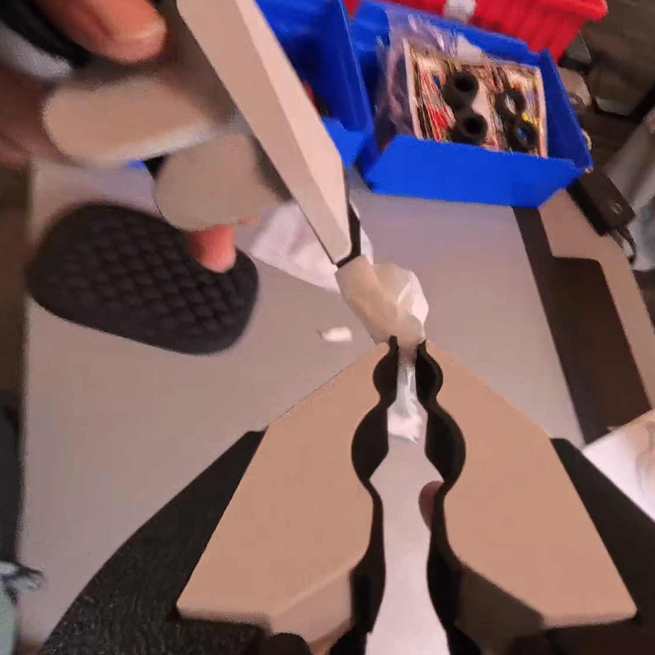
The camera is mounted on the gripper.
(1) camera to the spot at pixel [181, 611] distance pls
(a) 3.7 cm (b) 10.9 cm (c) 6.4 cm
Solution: (c) 6.4 cm
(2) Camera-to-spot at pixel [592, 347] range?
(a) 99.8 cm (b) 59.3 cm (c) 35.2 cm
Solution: (b) 59.3 cm
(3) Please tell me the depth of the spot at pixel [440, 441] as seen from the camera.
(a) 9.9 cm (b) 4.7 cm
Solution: (a) 9.9 cm
